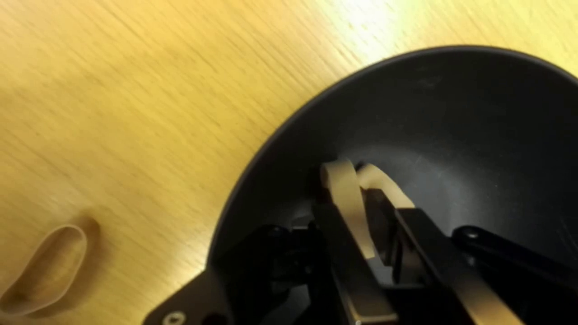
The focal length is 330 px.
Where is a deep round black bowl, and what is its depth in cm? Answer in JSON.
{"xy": [456, 114], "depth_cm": 14.7}
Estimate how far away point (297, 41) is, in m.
0.159
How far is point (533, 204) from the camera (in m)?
0.159
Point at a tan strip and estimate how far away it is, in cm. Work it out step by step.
Position in the image: (41, 285)
Edges: (32, 254), (71, 285)
Span in pixels = √((71 − 32)² + (285 − 254)²) = 50 px
Real span ≈ 2.4 cm
Depth = focal length × real span ÷ span in pixels = 330 × 2.4 ÷ 50 = 15.8 cm
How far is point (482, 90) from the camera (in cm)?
13.6
